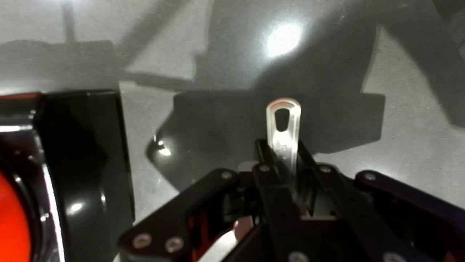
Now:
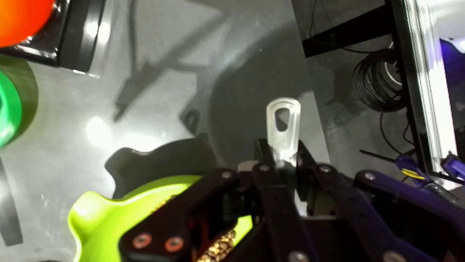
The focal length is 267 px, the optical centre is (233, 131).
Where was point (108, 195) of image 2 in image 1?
out of view
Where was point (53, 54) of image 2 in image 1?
out of view
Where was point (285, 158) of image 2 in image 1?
moved
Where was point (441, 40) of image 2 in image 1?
out of view
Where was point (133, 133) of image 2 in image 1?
out of view
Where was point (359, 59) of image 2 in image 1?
out of view
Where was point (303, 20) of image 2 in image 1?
out of view
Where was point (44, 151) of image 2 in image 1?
out of view
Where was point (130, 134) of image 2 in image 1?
out of view
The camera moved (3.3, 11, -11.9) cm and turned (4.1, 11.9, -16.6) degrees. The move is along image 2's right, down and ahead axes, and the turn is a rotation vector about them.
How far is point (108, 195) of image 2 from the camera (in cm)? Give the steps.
In image 1: out of view, so can't triangulate
Depth by eye ≈ 29.9 cm
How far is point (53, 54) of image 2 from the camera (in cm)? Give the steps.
In image 1: out of view, so can't triangulate
Depth by eye ≈ 20.7 cm
